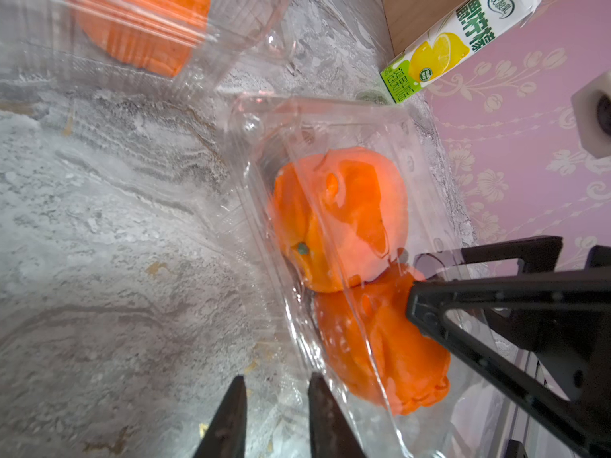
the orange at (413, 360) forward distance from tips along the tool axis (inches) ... 1.0
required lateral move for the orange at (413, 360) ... right
